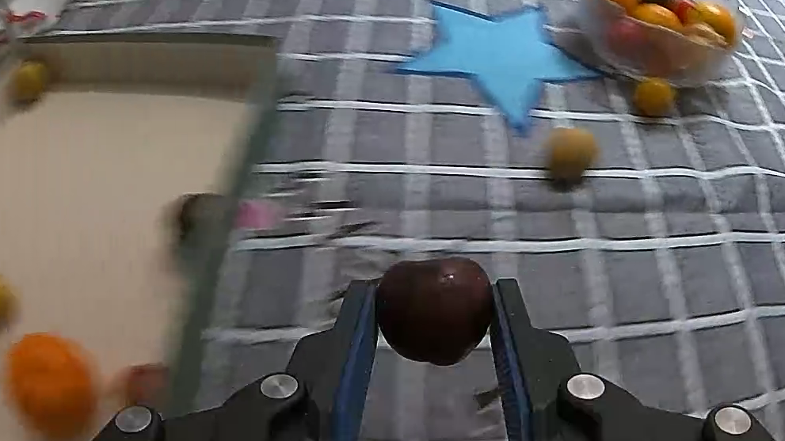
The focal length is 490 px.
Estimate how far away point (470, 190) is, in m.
0.23
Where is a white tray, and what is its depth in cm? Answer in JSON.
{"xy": [57, 134], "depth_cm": 22.9}
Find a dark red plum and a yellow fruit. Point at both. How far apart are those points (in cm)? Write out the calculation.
Dark red plum: pixel (432, 318), depth ≈ 10.7 cm
Yellow fruit: pixel (572, 151), depth ≈ 22.1 cm
Offset across the image ≈ 7.7 cm
Depth offset = 22.1 - 10.7 = 11.4 cm
Total distance = sqrt(offset across the image^2 + depth offset^2) = sqrt(7.7^2 + 11.4^2) = 13.8 cm
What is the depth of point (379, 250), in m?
0.20
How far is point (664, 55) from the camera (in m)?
0.26
